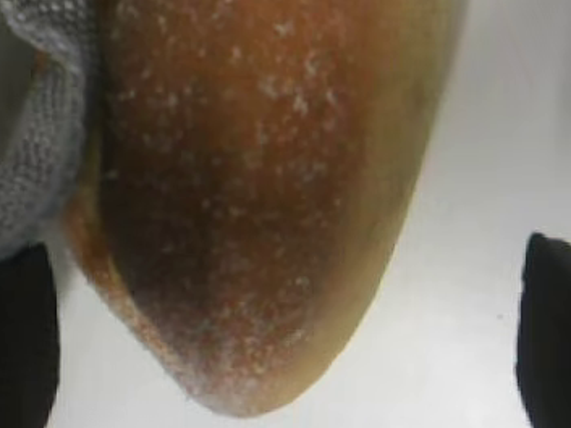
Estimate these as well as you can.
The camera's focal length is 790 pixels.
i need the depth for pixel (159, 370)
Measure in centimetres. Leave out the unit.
21.0
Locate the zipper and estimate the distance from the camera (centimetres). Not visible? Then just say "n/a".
n/a
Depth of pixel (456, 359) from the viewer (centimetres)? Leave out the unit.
18.3
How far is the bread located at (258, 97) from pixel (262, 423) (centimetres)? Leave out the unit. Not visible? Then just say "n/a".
10.6
